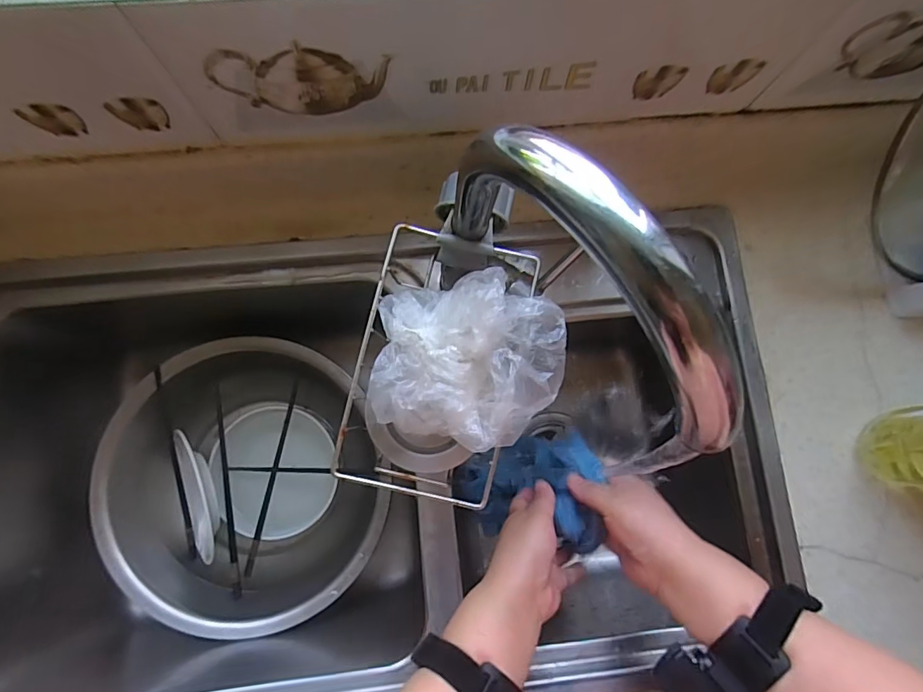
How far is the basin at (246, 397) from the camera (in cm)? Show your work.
Edge pixels: (234, 337), (234, 641)
True span: about 35.8 cm
Apparent span = 641 - 337 = 304 px
Focal length: about 500 px
Depth = focal length * true span / apparent span = 500 * 35.8 / 304 = 58.9 cm
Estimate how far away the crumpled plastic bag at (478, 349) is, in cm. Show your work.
Edge pixels: (372, 365), (565, 364)
True span: about 11.9 cm
Apparent span = sqrt((565 - 372)^2 + (365 - 364)^2) = 193 px
Depth = focal length * true span / apparent span = 500 * 11.9 / 193 = 30.8 cm
